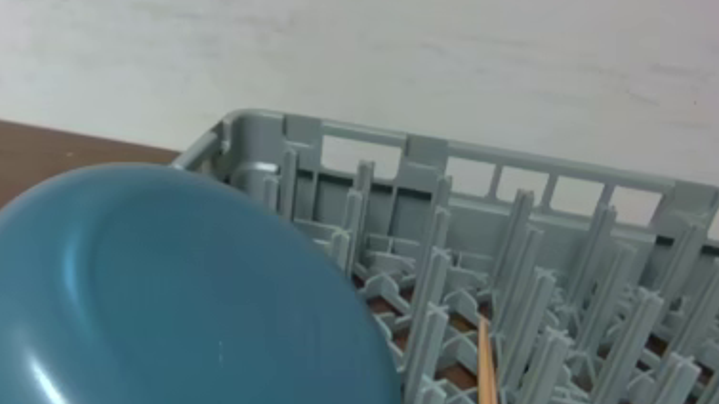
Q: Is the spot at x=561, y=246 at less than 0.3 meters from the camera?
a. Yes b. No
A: b. No
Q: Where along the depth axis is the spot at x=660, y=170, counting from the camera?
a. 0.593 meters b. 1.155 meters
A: a. 0.593 meters
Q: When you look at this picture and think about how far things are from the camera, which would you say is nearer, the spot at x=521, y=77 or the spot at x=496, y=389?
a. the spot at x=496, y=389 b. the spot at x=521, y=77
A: a. the spot at x=496, y=389
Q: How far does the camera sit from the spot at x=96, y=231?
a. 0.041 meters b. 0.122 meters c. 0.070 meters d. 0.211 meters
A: d. 0.211 meters
